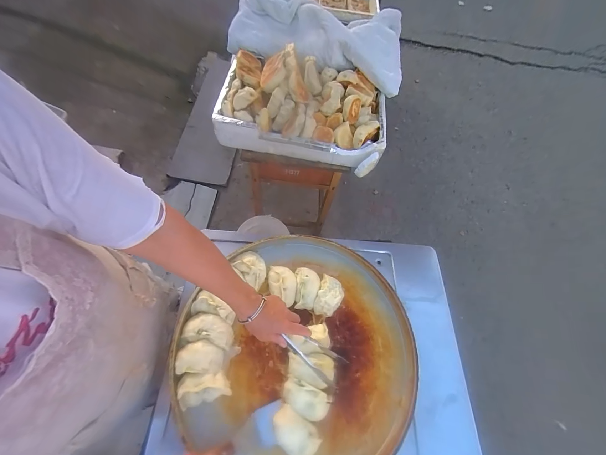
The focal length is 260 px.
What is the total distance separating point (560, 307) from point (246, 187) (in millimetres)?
2011

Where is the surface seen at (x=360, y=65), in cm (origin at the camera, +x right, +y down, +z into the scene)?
(21.6, -60.3, 98.4)

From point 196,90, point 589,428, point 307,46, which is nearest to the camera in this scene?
point 307,46

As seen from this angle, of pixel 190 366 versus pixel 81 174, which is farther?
pixel 190 366

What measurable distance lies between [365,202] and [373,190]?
108 millimetres

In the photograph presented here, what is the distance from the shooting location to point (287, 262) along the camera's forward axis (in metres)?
0.73

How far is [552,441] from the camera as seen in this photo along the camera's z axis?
4.260ft

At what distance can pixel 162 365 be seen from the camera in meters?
0.73

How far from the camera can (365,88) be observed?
1015mm

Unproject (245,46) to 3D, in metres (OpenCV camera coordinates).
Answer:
(-0.239, -0.753, 1.103)

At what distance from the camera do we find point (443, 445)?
61.7 cm

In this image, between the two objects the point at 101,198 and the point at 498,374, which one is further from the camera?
the point at 498,374

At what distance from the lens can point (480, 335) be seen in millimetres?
1472

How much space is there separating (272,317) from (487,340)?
1.50 m

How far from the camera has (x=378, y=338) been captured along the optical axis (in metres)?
0.68

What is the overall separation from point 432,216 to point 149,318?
5.624 ft

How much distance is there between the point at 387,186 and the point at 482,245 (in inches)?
27.82

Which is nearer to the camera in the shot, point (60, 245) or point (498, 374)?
point (60, 245)

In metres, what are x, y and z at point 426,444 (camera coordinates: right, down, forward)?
(0.289, 0.507, 0.618)

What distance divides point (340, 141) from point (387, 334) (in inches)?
26.10

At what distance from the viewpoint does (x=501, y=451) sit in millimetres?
1248

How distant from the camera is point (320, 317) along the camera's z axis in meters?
0.68

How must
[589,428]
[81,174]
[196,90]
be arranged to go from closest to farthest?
[81,174] < [589,428] < [196,90]
